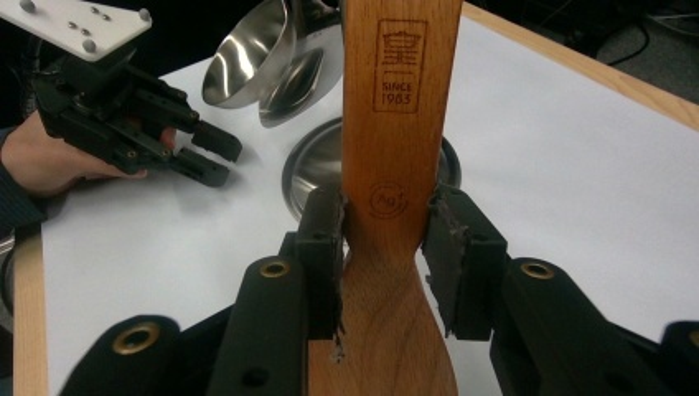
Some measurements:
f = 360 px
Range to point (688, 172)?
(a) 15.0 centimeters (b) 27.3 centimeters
(b) 27.3 centimeters
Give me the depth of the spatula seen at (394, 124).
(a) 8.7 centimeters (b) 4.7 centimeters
(a) 8.7 centimeters
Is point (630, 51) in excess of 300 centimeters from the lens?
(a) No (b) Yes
(a) No
